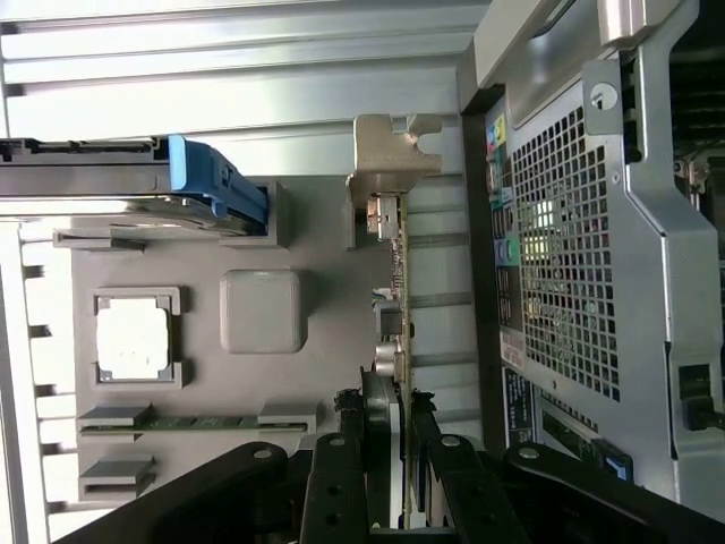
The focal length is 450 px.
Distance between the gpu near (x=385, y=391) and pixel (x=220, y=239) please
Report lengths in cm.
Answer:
around 16 cm
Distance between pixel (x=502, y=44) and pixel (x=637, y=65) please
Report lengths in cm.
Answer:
around 7 cm
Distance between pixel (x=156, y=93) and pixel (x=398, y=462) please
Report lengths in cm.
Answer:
around 28 cm
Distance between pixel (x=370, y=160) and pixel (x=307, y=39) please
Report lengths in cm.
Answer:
around 21 cm
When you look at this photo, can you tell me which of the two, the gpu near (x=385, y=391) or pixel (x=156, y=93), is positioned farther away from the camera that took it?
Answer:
pixel (x=156, y=93)
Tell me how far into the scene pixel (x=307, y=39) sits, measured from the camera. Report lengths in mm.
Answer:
around 292 mm
